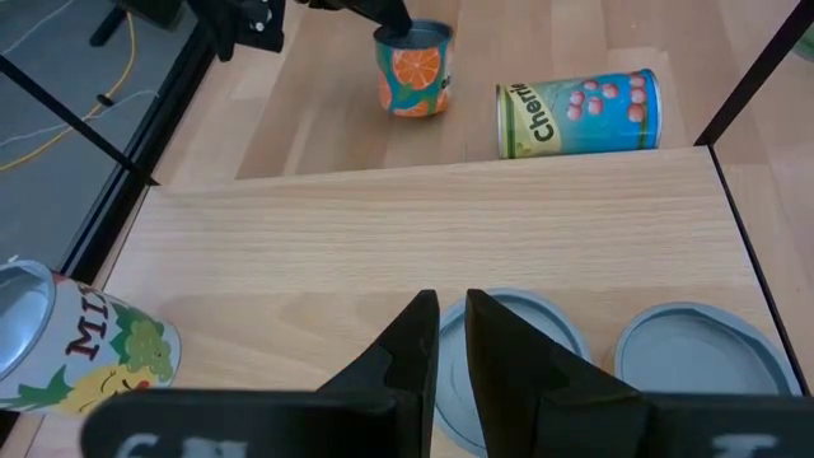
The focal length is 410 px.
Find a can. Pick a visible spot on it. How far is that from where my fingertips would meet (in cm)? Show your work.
Where the fingertips would meet: at (449, 305), depth ≈ 11.0 cm
Can: at (580, 115), depth ≈ 25.9 cm
Ahead = object depth - fingertip depth = 25.9 - 11.0 = 14.9 cm
Right of the fingertips ≈ 9.7 cm
Down from the fingertips ≈ -9.4 cm
Straight-line distance = sqrt(ahead^2 + right^2 + down^2) = sqrt(14.9^2 + 9.7^2 + (-9.4)^2) = 20.1 cm
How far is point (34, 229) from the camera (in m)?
1.67
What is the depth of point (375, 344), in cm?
7.4
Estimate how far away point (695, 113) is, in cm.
31.5
